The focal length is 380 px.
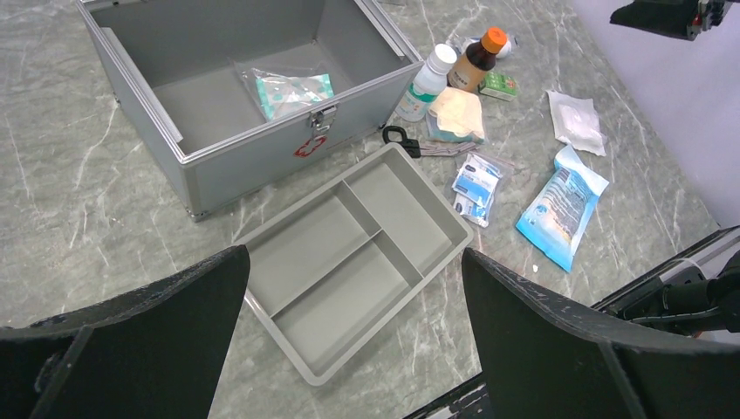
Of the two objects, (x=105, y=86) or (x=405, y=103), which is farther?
(x=405, y=103)

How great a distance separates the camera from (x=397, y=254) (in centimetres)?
40.1

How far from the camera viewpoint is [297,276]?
1.228ft

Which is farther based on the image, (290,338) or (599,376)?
(290,338)

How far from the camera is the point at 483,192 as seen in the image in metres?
0.479

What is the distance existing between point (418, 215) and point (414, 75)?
157 mm

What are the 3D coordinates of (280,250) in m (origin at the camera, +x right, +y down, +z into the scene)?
(-0.089, 0.039, 0.378)

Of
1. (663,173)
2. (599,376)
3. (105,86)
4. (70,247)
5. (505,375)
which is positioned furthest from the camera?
(663,173)

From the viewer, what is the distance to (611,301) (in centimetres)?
50.6

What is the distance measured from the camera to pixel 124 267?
329 mm

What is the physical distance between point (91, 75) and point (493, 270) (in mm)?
450

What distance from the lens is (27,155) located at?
1.104 feet

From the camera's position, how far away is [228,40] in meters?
0.407

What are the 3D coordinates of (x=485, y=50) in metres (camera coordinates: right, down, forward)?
(0.150, -0.208, 0.482)

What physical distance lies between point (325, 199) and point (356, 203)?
0.035 m

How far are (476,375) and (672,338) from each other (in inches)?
14.67

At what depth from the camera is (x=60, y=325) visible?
72 mm

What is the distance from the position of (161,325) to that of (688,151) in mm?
898

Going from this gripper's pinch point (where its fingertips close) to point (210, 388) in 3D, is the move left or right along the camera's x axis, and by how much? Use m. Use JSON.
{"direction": "left", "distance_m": 0.043}

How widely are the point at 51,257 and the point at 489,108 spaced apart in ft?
1.804

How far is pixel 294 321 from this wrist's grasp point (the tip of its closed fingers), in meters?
0.234

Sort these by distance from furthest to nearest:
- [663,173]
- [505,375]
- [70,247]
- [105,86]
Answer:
[663,173], [105,86], [70,247], [505,375]

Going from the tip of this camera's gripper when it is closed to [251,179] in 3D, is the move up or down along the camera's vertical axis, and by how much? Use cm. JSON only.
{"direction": "up", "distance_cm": 4.8}

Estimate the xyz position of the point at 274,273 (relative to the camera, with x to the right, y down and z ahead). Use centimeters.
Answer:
(-9.2, 6.0, 36.8)

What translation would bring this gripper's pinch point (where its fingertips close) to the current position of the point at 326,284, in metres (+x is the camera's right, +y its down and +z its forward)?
(-0.037, 0.056, 0.233)

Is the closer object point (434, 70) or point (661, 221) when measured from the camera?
point (434, 70)

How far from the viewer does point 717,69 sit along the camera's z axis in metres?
0.632
